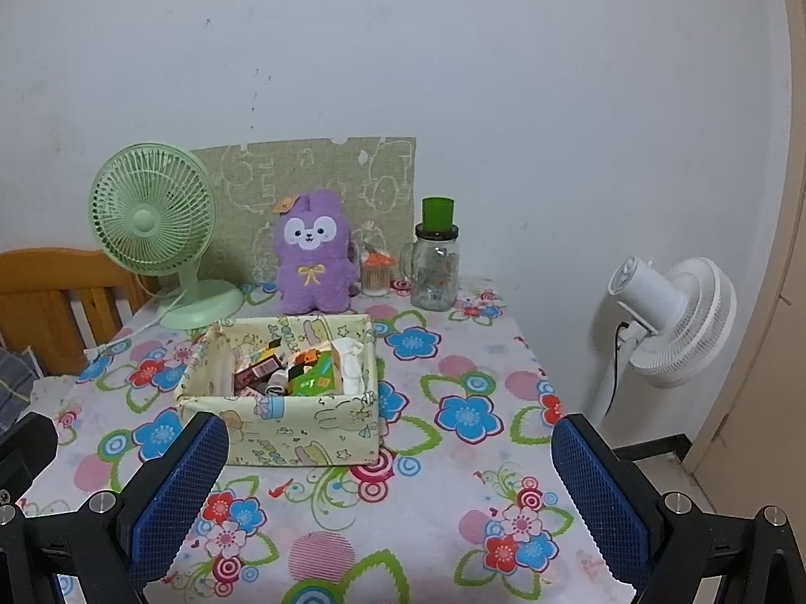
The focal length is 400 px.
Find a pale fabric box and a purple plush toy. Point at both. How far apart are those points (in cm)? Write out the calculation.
Pale fabric box: at (295, 428), depth: about 35.5 cm
Purple plush toy: at (318, 273), depth: about 66.4 cm
Gap in the image plane: about 17.1 cm
Depth gap = 66.4 - 35.5 = 30.9 cm
Straight-line distance = sqrt(gap in the image plane^2 + depth gap^2) = sqrt(17.1^2 + 30.9^2) = 35.3 cm
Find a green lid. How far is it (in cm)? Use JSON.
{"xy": [437, 211], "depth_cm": 62.9}
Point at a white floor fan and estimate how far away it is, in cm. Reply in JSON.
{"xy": [683, 311], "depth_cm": 64.0}
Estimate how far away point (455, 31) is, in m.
0.60
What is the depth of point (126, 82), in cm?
59.1
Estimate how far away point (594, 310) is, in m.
0.87
